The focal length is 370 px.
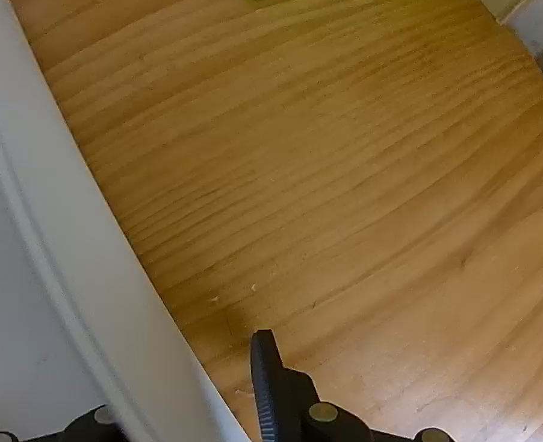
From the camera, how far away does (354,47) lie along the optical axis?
153mm

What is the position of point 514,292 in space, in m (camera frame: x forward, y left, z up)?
(0.146, -0.115, -0.030)

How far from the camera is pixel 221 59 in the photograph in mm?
145

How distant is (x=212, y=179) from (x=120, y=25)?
0.287 feet

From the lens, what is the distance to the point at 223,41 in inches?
5.76

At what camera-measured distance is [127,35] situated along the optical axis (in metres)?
0.143

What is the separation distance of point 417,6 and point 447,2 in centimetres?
2.4

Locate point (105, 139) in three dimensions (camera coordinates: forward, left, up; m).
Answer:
(0.135, 0.065, 0.033)

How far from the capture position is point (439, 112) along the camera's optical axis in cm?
15.3

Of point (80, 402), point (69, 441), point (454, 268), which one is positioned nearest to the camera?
point (69, 441)

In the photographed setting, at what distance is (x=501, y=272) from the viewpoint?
146 millimetres

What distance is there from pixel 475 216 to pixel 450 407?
3.27 inches

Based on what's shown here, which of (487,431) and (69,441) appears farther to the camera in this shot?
(487,431)

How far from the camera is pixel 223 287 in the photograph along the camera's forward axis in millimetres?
132

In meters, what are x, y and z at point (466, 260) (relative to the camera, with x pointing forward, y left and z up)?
(0.144, -0.084, -0.016)

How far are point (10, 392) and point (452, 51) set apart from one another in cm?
25.2

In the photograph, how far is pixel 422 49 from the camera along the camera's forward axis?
157 mm

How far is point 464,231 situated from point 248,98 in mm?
106

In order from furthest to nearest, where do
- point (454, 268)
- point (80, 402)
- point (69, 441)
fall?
point (454, 268), point (80, 402), point (69, 441)

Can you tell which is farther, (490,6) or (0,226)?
(490,6)

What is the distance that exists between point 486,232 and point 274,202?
9.7 cm

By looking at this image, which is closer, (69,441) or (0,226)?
(69,441)

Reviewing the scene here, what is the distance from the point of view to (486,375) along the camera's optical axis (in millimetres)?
139
